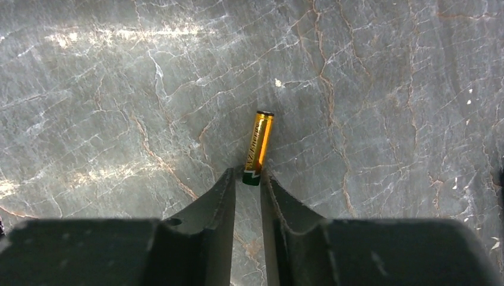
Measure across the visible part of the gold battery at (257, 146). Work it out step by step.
Real span ≈ 4.3 cm
Opposite edges: (250, 185), (265, 112)
Apparent span = sqrt((265 - 250)^2 + (185 - 112)^2) = 75 px
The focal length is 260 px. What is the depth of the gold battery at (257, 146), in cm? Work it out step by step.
Distance from the camera = focal length * real span / apparent span = 260 * 4.3 / 75 = 14.9 cm
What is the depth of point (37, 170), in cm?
13.5
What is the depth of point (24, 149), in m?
0.132
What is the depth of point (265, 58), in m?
0.142
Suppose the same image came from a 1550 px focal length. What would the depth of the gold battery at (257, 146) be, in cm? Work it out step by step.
Distance from the camera = focal length * real span / apparent span = 1550 * 4.3 / 75 = 88.9 cm
